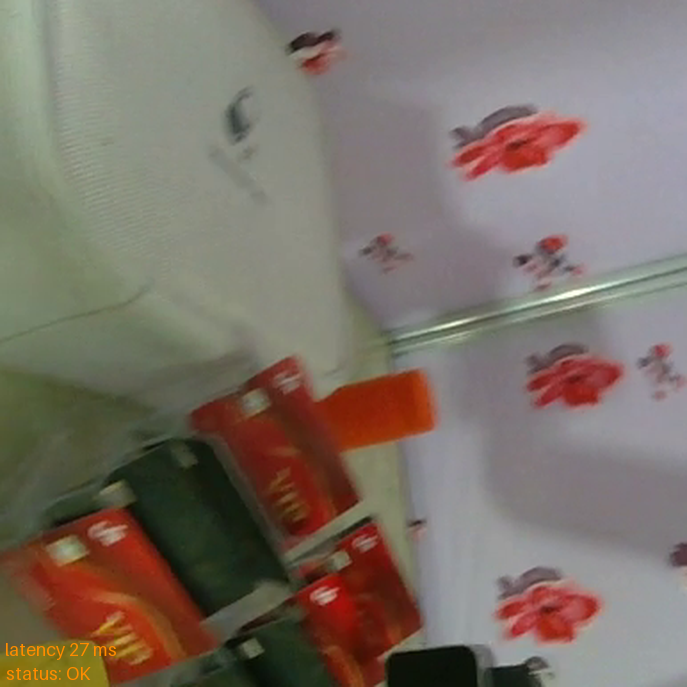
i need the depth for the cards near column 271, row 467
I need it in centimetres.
Around 32.5cm.
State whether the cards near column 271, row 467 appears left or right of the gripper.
Left.
